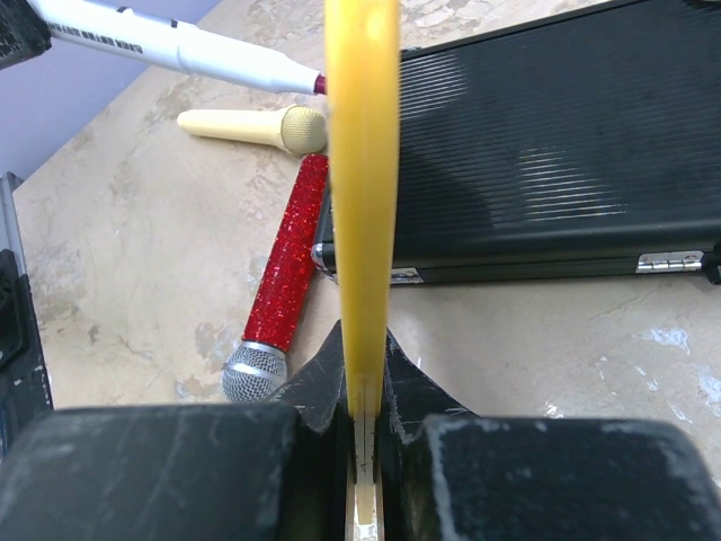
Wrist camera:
1. What distance separates the spot at <534, 257> from the camera, in inches?
The depth is 10.8 in.
2. Do you think the spot at <429, 291> or the spot at <123, 264> is closer to the camera?
That would be the spot at <429, 291>.
3. How far is the spot at <429, 291> away from the spot at <46, 344>, in inches?
Close to 18.1 in.
